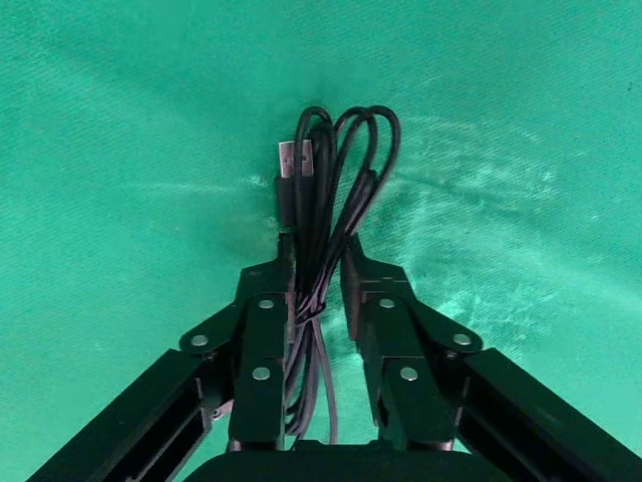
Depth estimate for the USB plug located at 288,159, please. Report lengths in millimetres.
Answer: 157 mm
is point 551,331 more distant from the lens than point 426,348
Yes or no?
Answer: yes
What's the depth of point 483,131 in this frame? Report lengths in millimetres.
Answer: 170 mm
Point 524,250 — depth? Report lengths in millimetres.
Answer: 187 mm
